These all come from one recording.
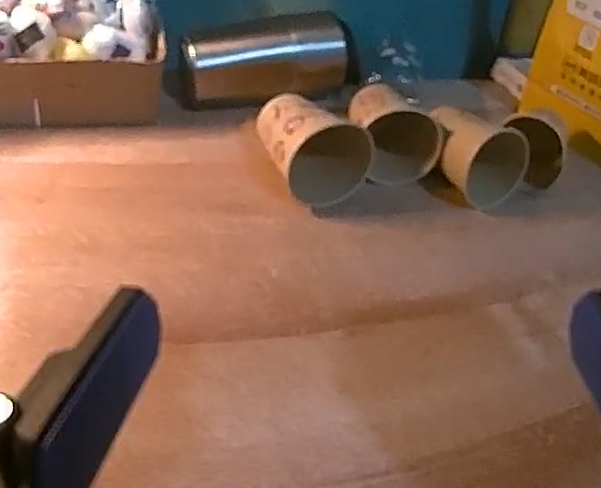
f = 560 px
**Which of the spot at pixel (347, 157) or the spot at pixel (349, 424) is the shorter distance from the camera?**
spot at pixel (349, 424)

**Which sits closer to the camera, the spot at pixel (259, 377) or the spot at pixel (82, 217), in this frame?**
spot at pixel (259, 377)

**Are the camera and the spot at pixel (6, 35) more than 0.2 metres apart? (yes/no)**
Yes

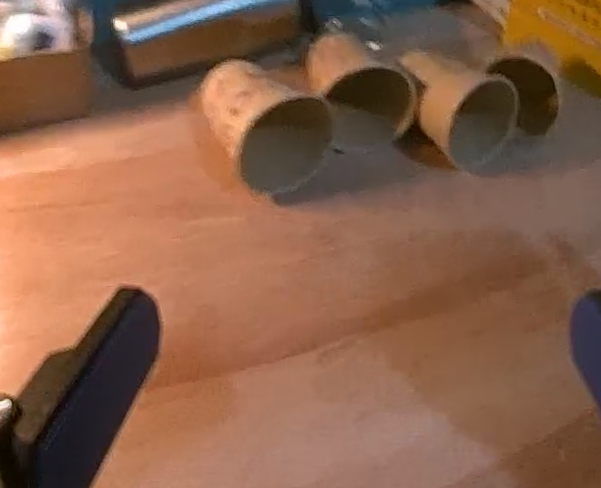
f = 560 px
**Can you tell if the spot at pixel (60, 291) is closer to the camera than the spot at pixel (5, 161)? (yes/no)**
Yes

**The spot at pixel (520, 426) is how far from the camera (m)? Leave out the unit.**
0.271

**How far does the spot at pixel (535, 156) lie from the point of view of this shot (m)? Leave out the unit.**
0.415

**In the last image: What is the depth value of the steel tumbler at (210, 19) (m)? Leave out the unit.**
0.420

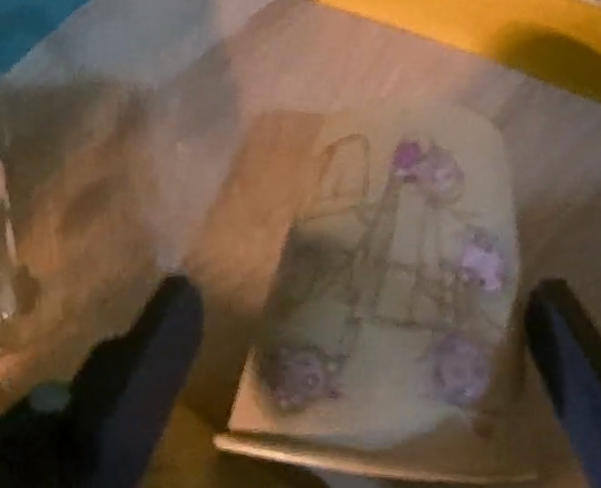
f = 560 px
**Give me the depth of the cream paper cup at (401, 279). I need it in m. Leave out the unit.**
0.105

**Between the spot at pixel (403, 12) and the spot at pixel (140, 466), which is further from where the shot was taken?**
spot at pixel (403, 12)

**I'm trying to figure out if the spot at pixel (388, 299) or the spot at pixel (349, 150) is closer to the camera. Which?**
spot at pixel (388, 299)

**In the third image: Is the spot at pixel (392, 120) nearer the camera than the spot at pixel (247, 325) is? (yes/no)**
Yes

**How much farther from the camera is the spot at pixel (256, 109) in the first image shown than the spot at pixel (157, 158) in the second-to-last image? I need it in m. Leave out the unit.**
0.143

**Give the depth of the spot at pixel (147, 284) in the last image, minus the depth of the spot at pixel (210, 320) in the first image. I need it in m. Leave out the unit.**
-0.148

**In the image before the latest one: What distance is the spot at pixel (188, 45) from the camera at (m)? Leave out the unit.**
0.423

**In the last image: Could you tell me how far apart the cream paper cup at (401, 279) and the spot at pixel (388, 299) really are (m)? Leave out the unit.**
0.005

